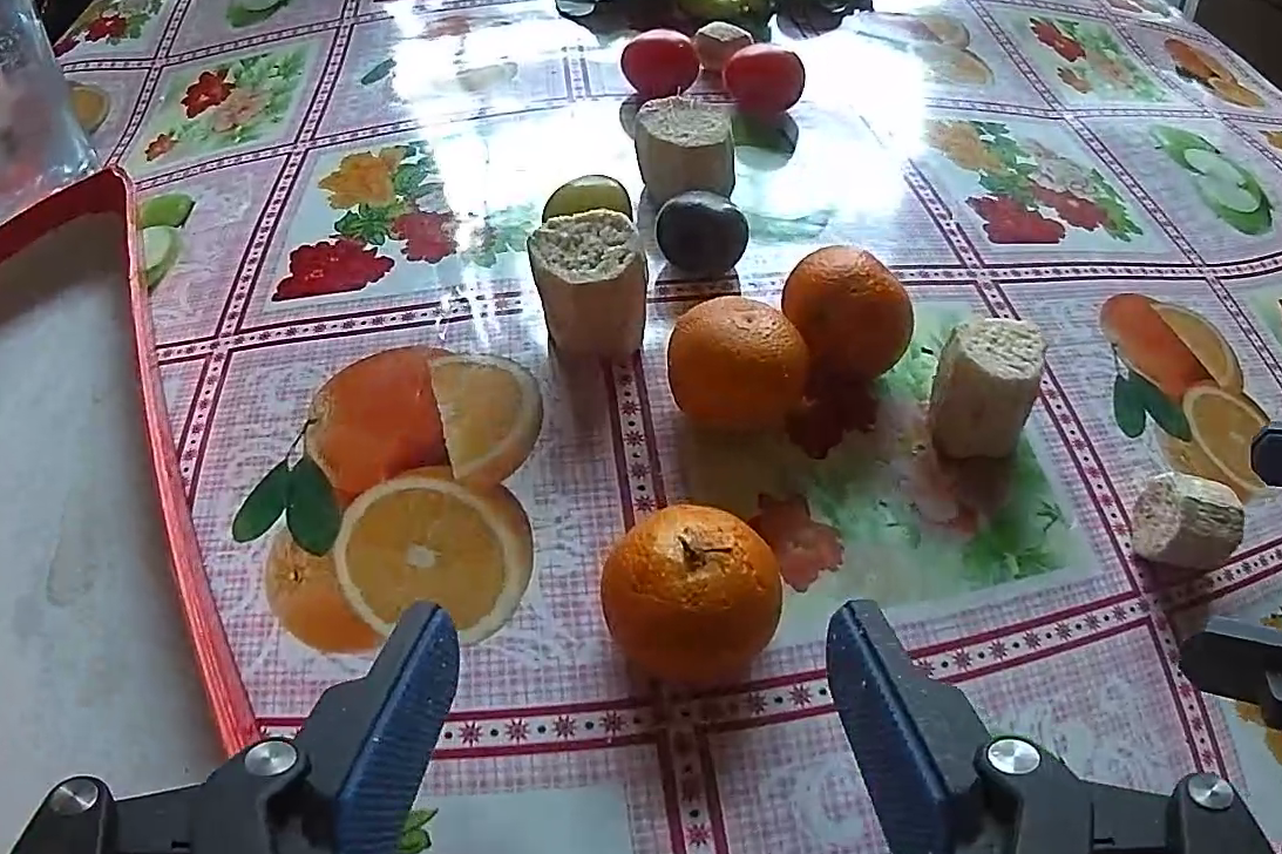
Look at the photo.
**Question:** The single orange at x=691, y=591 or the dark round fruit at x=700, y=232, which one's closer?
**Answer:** The single orange is nearer.

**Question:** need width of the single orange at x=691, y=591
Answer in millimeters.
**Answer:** I'd estimate 34 millimeters.

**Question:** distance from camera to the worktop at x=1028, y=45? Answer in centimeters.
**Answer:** The worktop at x=1028, y=45 sits about 33.9 centimeters away.

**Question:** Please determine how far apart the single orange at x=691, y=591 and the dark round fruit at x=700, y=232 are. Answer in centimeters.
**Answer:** Approximately 11.7 centimeters.

